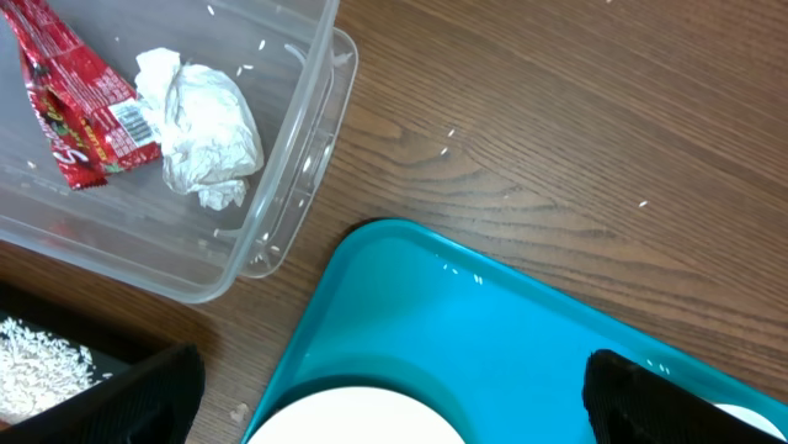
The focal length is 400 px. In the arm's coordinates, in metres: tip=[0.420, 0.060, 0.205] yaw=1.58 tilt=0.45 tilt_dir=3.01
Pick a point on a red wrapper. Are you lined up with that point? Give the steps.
Red wrapper: at (96, 130)
Where the gripper would land: (376, 264)
Error right in the image ≈ -0.183 m
Error up in the image ≈ 0.091 m
Image right, in the arm's axes = (cos(yaw), sin(yaw)) = (cos(1.58), sin(1.58)) = (-0.009, 1.000)
Image up, in the arm's axes = (-sin(yaw), cos(yaw)) = (-1.000, -0.009)
Move = error right · image right + error up · image up = -0.183 · (-0.009, 1.000) + 0.091 · (-1.000, -0.009) = (-0.089, -0.184) m
New position = tip + move = (0.420, 0.060) + (-0.089, -0.184) = (0.331, -0.124) m
Length of the move = √((-0.089)² + (-0.184)²) = 0.204 m
Lined up (within 0.02 m)? 0.204 ≥ 0.02, so no
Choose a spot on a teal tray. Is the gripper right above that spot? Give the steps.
Teal tray: at (431, 324)
Where the gripper would land: (376, 264)
Error right in the image ≈ 0.043 m
Error up in the image ≈ -0.046 m
Image right, in the arm's axes = (cos(yaw), sin(yaw)) = (cos(1.58), sin(1.58)) = (-0.009, 1.000)
Image up, in the arm's axes = (-sin(yaw), cos(yaw)) = (-1.000, -0.009)
Move = error right · image right + error up · image up = 0.043 · (-0.009, 1.000) + (-0.046) · (-1.000, -0.009) = (0.046, 0.043) m
New position = tip + move = (0.420, 0.060) + (0.046, 0.043) = (0.466, 0.103) m
Length of the move = √(0.046² + 0.043²) = 0.063 m
Lined up (within 0.02 m)? 0.063 ≥ 0.02, so no
